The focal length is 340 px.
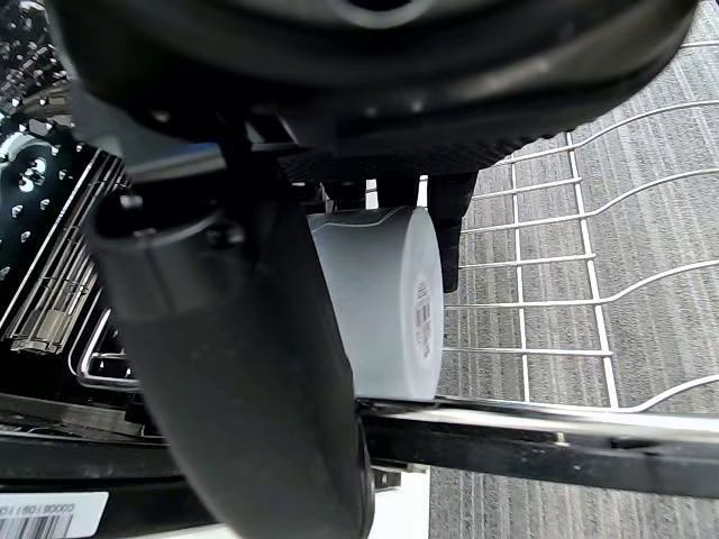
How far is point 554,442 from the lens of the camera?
0.111 meters

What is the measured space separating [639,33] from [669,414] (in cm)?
11.9

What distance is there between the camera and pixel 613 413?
0.366 ft

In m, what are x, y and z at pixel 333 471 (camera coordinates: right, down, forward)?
(-0.006, 0.037, 0.065)

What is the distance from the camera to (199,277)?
0.044 m

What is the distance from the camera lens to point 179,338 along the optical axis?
4.6cm

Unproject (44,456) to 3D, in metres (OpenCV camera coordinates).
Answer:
(-0.114, 0.065, 0.118)

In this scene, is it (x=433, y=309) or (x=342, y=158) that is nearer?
(x=342, y=158)

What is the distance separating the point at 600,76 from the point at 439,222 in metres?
0.092

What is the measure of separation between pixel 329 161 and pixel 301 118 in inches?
1.17

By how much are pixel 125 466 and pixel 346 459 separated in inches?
4.99

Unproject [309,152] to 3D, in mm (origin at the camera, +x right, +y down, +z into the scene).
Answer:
(-11, -23, 64)

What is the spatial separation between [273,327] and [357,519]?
0.054 m

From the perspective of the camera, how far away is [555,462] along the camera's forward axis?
0.111 metres

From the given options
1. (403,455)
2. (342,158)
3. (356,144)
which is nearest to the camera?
(356,144)

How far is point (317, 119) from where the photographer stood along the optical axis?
49 millimetres

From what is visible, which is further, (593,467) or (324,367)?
(593,467)

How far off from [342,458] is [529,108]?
0.224 feet

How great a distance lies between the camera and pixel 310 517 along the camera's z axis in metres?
0.067

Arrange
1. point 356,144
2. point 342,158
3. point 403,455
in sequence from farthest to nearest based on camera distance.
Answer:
point 403,455 > point 342,158 > point 356,144

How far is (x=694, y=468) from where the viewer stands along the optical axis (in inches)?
4.04

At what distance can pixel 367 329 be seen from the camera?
0.283ft

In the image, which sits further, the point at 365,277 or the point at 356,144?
the point at 365,277
